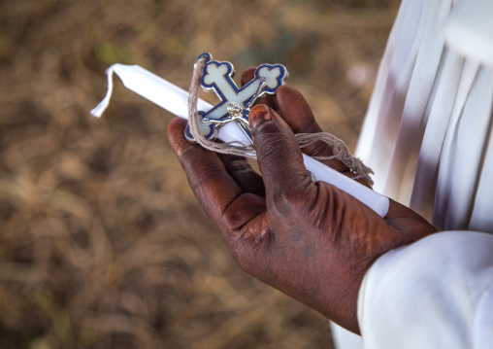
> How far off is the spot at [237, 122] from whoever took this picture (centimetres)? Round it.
43 cm.
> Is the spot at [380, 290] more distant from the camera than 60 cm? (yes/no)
No.
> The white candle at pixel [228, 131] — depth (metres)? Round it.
0.43 m.
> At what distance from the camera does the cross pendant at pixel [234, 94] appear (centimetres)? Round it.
44 cm.
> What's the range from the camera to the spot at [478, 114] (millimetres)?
358 mm.
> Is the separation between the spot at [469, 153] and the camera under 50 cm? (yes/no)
Yes.
